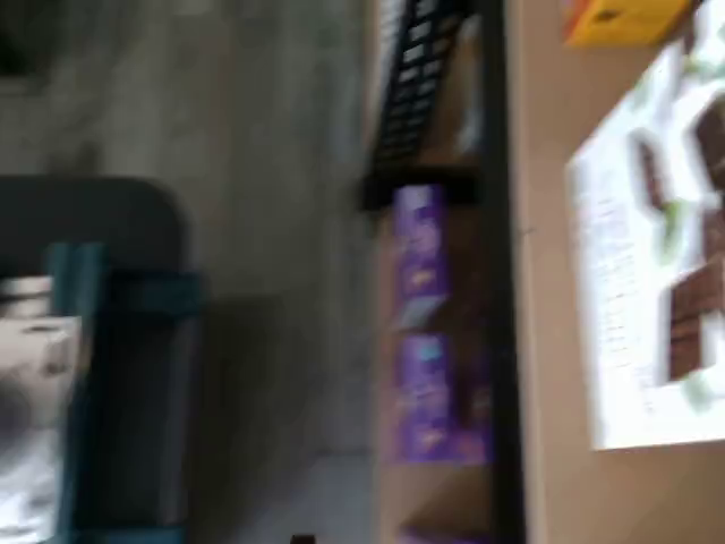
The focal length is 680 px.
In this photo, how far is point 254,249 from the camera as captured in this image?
1.087 meters

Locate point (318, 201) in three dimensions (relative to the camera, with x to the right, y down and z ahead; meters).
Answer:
(-0.088, -0.136, 1.119)

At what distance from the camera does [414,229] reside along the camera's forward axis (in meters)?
0.814

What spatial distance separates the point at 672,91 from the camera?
25.7cm

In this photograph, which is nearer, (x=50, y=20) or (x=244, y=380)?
(x=244, y=380)

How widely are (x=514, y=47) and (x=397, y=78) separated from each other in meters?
0.375

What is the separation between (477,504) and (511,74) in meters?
0.701

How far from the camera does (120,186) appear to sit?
2.430 ft

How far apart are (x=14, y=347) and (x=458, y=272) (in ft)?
2.008

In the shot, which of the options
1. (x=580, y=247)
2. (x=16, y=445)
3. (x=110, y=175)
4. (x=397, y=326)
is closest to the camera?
(x=580, y=247)

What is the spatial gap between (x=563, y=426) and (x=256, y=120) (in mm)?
941

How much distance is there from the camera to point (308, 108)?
116.3 centimetres

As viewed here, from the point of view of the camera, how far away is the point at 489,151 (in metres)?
0.394

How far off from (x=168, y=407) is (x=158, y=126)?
0.607 metres

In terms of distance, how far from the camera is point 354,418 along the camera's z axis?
1.026 m

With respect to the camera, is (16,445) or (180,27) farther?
(180,27)

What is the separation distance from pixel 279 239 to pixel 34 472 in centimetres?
57.8

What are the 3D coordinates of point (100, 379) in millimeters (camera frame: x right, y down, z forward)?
(-269, 94, 679)

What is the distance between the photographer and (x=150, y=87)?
114.9 centimetres

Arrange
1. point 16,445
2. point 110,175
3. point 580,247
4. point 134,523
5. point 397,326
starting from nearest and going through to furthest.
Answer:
point 580,247
point 16,445
point 134,523
point 397,326
point 110,175

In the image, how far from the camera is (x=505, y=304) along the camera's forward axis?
36.4 cm

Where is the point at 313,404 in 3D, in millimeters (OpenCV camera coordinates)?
(-89, 180, 1027)

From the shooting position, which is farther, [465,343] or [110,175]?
[110,175]
